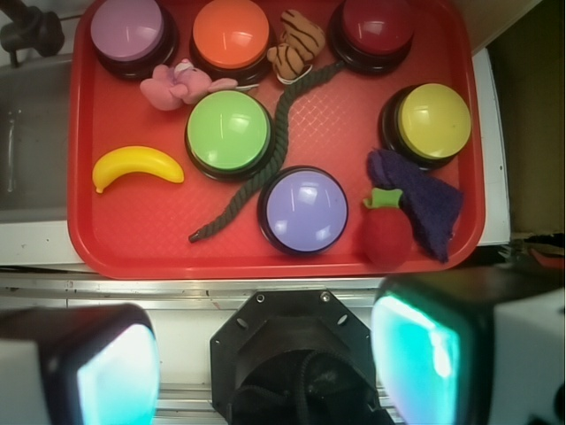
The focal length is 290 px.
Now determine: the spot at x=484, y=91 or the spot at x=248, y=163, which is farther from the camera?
The spot at x=484, y=91.
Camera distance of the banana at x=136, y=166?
About 26.6 centimeters.
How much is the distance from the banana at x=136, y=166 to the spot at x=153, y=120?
About 5.0 centimeters.
